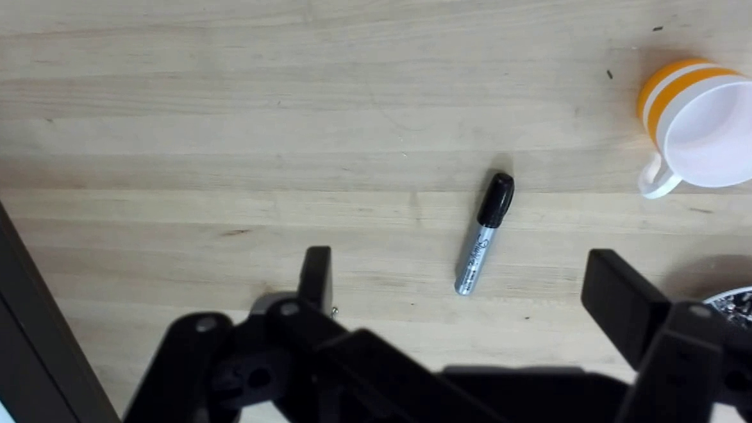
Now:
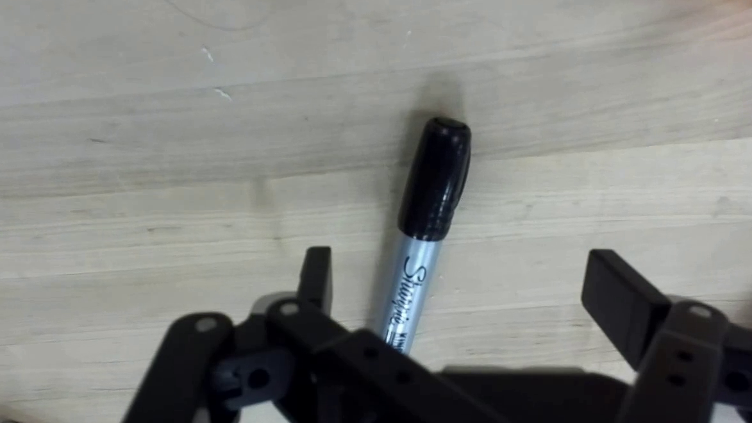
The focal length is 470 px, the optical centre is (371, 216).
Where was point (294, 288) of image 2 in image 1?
[422, 244]
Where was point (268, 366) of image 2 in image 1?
on the gripper
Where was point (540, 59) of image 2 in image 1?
[549, 151]
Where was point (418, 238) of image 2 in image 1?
[486, 226]
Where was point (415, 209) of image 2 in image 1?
[485, 213]
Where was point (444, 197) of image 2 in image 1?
[499, 208]
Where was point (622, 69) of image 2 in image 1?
[589, 158]
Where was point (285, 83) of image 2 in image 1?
[432, 152]
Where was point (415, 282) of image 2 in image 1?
[482, 246]
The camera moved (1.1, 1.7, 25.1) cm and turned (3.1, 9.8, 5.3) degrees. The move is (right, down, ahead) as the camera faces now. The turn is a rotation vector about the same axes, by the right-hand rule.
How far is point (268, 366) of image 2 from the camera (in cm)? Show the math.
Match in image 1: it moves with the camera, so can't triangulate
Depth ~ 11.4 cm
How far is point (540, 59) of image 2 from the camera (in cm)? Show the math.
Match in image 1: (549, 151)
Lens distortion: small
Corrected for the turn = (549, 151) rotated by (-3.1, -9.8, -5.3) degrees = (456, 167)
Parallax in y = 167 - 59 = 108 px
Pixels from centre = 167 - 216 = -49 px
Depth = (focal length * move down - pixels from centre * move ahead) / parallax = (470 * 1.7 - (-49) * 25.1) / 108 = (799 - (-1229.9)) / 108 = 2028.9 / 108 = 18.8 cm
